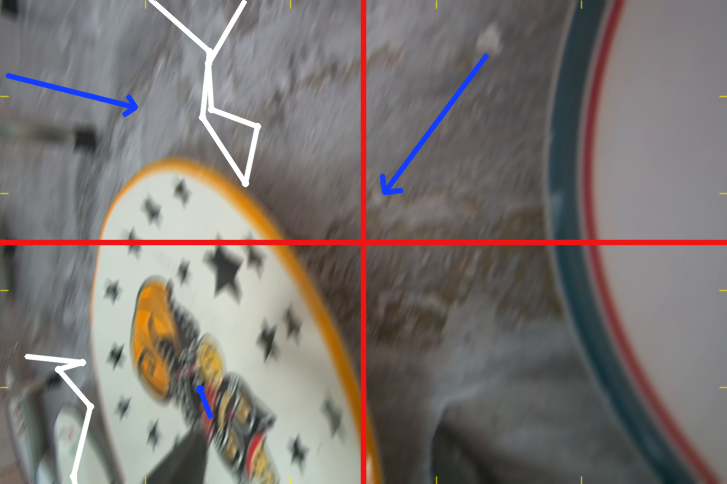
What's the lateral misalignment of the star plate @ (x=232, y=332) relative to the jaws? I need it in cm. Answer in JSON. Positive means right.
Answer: {"right_cm": -3.9}
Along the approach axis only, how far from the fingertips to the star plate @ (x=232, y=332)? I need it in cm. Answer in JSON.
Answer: {"result_cm": 4.4}
